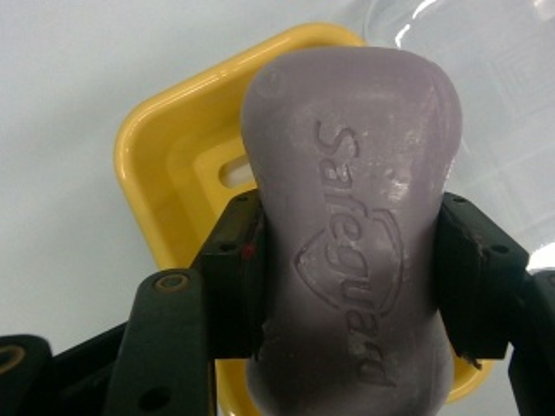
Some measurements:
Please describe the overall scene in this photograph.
A dark gripper holds a purplish-grey bar of soap embossed with the word "Safeguard" and a shield outline. Behind the bar is a yellow dish with rounded corners, resting on a pale surface. Part of a clear, transparent object is visible at the upper right.

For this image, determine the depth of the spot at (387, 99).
Roughly 7.1 cm.

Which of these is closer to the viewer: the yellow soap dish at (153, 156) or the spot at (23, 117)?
The yellow soap dish at (153, 156), by the look of it.

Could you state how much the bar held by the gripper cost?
The price of the bar cannot be determined from the photograph.

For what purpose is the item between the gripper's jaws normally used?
It is normally used with water for washing the hands and body.

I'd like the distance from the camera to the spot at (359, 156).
Depth: 7.0 cm.

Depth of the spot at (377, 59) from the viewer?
Close to 7.7 cm.

